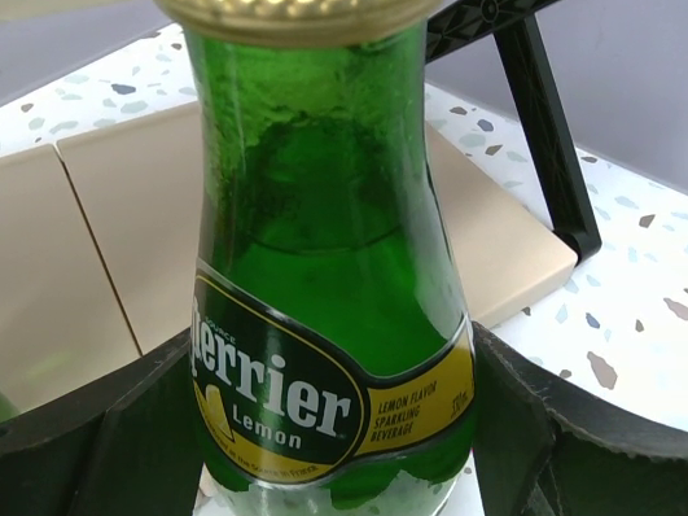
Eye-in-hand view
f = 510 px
depth at pixel (184, 175): 12.5 in
range to pixel (267, 234): 3.1 in
depth reading for pixel (65, 425): 3.1 in
pixel (91, 480) or pixel (653, 414) in front: pixel (91, 480)
